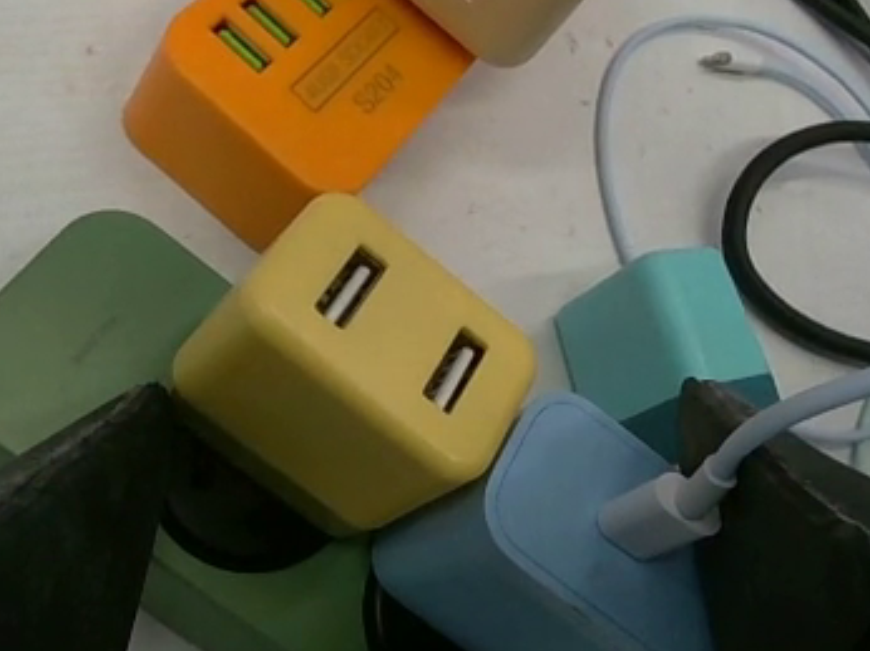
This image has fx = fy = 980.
Input: If the gripper moved right, as seen from its wrist camera, would that carry it toward the green power strip at (91, 320)?
Output: No.
Input: A horizontal line sweeps up the photo from the bottom edge. Which of the light blue plug at (509, 571) or the orange USB hub at (287, 86) does it touch first?
Output: The light blue plug.
Input: Which of the light blue plug at (509, 571) or the orange USB hub at (287, 86) would a wiper moving downward from the image's top border reach sooner?
Output: The orange USB hub.
Input: Which direction, left or right, in the image should the green power strip at (91, 320) be carried to place it onto the light blue plug at (509, 571)?
Output: Right.
Input: When the light blue plug at (509, 571) is spotted after the orange USB hub at (287, 86) during a straight side-to-side glance across the photo, toward which side, right or left, is the glance moving?
Output: Right.
